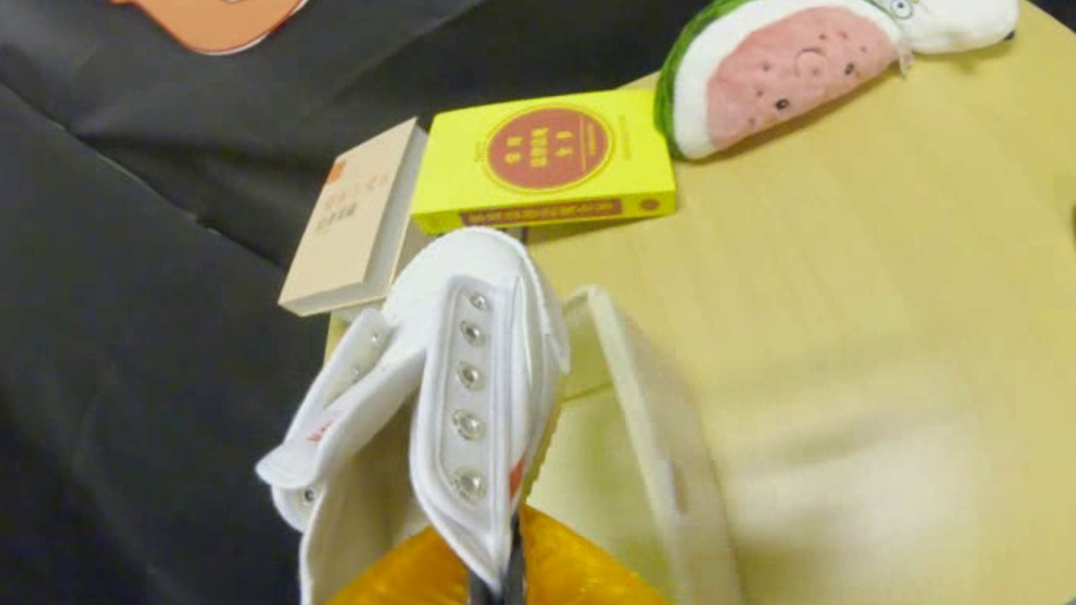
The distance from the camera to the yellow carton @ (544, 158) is 50.1 cm.
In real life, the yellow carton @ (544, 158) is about 25.9 cm long.
